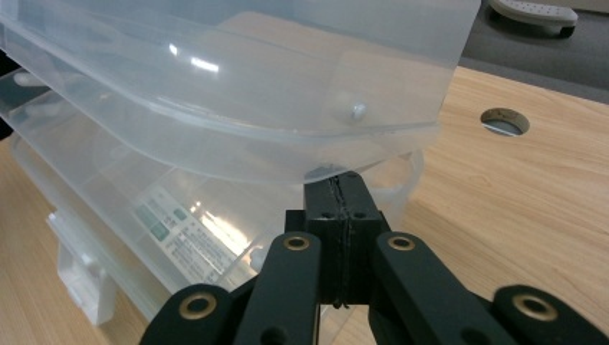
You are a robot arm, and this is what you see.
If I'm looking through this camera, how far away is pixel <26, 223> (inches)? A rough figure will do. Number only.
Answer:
14
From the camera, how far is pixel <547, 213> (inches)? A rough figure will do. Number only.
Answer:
11
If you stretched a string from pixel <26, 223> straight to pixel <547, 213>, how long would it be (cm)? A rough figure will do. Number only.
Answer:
53
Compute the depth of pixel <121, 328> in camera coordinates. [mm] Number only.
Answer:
255
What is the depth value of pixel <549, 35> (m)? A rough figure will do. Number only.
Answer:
1.50
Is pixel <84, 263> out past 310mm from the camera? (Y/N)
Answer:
N.
